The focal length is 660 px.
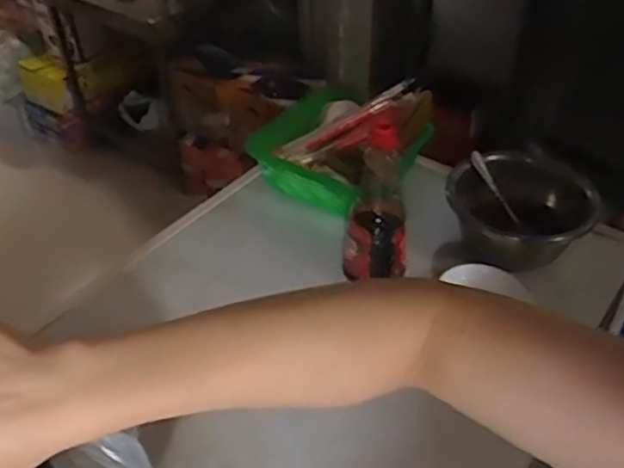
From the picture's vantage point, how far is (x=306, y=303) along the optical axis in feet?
1.217

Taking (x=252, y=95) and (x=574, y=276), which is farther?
(x=252, y=95)

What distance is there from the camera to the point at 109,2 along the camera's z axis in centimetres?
212.5

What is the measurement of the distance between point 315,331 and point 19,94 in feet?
8.254

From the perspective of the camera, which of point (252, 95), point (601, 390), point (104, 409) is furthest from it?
point (252, 95)

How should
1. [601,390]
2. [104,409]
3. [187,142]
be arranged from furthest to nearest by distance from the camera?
[187,142] → [104,409] → [601,390]

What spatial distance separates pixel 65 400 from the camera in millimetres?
333

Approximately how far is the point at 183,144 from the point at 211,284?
5.196 ft

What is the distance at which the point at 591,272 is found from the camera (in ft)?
2.814

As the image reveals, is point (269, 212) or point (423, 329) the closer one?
point (423, 329)

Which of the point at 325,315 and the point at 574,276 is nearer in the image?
the point at 325,315

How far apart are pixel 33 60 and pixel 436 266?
2.204 m

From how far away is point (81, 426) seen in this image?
338 millimetres

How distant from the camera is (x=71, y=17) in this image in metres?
2.289

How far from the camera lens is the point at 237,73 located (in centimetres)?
213.2

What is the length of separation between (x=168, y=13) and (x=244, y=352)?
2.020 m

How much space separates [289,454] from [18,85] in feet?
7.577

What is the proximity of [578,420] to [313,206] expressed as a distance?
60.6 centimetres

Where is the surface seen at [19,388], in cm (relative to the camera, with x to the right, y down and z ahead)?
(-14.5, 7.6, 32.8)

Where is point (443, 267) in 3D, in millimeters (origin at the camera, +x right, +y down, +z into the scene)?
(157, 40, 790)

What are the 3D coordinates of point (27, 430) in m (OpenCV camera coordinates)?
(-0.140, 0.097, 0.328)

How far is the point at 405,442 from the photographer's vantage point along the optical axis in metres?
0.627

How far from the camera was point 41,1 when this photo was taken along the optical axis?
91.59 inches
